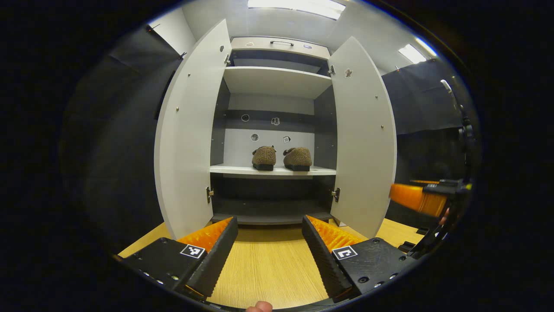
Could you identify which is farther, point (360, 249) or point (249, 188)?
point (249, 188)

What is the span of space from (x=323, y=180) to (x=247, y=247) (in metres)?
0.447

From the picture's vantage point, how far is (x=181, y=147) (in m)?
0.256

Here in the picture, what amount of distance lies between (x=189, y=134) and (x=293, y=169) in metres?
0.319

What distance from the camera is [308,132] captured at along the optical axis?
0.716 meters

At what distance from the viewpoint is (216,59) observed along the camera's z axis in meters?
0.325

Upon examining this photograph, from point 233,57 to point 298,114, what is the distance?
50.1cm

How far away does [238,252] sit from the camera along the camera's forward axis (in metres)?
0.369

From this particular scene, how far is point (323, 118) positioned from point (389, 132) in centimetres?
40.0

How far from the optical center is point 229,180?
663 millimetres

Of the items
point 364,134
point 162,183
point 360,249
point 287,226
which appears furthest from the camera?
point 287,226

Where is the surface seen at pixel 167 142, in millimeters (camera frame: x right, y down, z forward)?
(-203, -33, 201)

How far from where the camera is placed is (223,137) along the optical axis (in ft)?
2.153

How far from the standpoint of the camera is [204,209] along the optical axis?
14.56 inches

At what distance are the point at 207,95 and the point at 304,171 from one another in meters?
0.410

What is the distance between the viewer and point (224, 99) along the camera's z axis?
1.857 ft

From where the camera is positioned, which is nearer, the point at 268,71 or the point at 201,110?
the point at 201,110

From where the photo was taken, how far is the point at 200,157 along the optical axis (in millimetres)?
359

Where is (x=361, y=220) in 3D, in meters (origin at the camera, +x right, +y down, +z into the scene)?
(0.239, 0.196, 0.296)

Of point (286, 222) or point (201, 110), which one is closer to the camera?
point (201, 110)

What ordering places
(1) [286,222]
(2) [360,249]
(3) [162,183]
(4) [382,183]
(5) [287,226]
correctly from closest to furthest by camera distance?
(2) [360,249], (3) [162,183], (4) [382,183], (1) [286,222], (5) [287,226]

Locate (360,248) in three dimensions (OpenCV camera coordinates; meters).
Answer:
(0.059, 0.071, 0.061)

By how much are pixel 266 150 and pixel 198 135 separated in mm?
204
